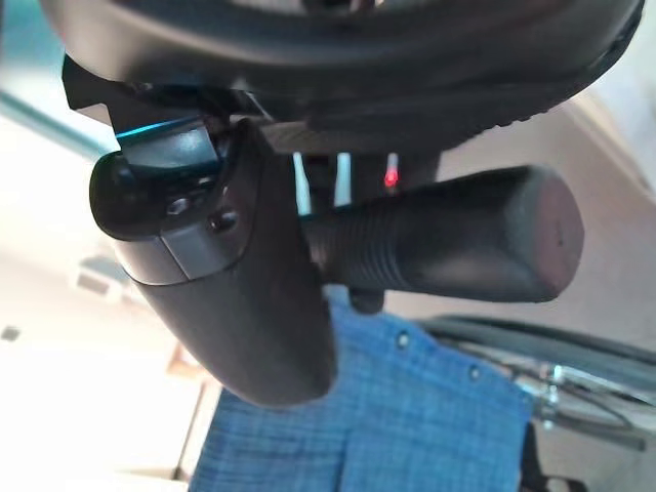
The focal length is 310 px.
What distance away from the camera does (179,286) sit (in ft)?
0.201

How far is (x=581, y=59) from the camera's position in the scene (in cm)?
5.0

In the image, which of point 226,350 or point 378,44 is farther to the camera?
point 226,350

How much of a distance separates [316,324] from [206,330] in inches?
1.08

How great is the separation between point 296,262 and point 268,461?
0.456ft

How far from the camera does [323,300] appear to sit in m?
0.086

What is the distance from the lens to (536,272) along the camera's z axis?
67mm

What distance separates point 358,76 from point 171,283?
50 millimetres

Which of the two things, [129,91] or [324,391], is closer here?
[129,91]

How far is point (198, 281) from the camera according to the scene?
0.061 meters

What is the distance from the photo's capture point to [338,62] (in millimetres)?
45

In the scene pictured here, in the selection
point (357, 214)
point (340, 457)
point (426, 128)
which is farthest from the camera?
point (340, 457)

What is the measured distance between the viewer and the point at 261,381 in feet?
0.269

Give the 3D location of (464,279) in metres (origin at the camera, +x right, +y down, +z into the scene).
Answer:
(0.032, 0.005, 0.072)

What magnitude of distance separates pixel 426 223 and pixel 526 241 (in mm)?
21

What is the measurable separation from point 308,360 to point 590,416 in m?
0.462

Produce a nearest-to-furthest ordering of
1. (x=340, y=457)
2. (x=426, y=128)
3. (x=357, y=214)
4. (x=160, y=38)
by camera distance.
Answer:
(x=160, y=38) → (x=426, y=128) → (x=357, y=214) → (x=340, y=457)

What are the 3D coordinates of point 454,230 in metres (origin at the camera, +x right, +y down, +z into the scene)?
(0.029, -0.006, 0.070)

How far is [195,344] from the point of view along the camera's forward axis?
7.4cm

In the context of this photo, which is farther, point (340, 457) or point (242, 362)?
point (340, 457)

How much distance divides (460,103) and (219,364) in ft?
0.254

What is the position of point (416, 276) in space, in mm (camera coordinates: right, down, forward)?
(22, 5, 77)

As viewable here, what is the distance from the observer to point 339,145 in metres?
0.071
